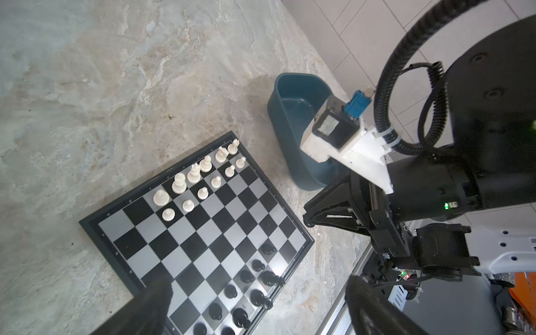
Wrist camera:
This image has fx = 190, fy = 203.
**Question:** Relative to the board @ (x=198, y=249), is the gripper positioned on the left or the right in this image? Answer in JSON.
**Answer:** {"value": "right"}

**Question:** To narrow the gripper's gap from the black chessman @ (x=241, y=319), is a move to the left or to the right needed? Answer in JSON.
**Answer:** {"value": "left"}

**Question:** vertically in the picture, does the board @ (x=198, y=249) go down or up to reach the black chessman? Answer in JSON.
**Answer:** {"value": "down"}

